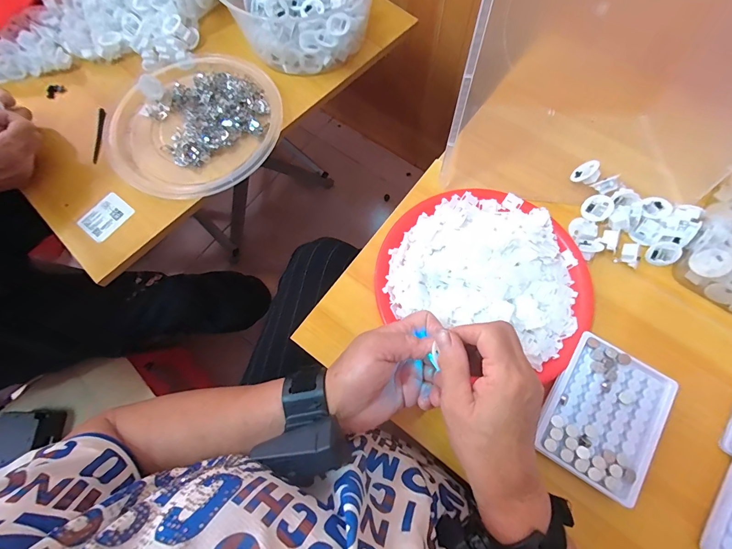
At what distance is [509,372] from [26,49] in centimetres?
80.5

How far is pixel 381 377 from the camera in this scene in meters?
0.277

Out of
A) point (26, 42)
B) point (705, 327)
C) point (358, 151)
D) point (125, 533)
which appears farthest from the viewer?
point (358, 151)

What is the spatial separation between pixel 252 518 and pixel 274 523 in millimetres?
12

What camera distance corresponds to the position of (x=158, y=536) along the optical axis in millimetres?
178

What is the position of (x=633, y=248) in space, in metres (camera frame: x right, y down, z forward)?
(0.304, -0.030, 0.394)

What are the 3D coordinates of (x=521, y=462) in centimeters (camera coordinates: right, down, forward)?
(11.2, 13.5, 24.9)

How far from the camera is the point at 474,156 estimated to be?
1.516ft

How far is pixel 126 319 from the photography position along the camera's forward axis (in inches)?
22.36

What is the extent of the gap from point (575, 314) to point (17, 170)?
0.688 metres

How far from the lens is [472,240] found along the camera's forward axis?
38.5 centimetres

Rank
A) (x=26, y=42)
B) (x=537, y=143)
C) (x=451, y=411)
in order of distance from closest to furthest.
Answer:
1. (x=451, y=411)
2. (x=537, y=143)
3. (x=26, y=42)

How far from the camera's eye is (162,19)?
541 mm

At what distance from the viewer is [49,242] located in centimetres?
87.3

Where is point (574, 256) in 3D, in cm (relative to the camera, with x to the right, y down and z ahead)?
(23.4, -2.0, 38.9)

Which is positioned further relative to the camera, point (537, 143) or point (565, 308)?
point (537, 143)

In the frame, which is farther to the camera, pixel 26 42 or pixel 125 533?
pixel 26 42

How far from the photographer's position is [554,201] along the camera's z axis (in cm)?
43.5

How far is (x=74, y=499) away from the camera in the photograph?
0.219 metres

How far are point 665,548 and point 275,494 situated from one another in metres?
0.368

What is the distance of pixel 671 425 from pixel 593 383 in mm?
102

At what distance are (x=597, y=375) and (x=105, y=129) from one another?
0.688 metres
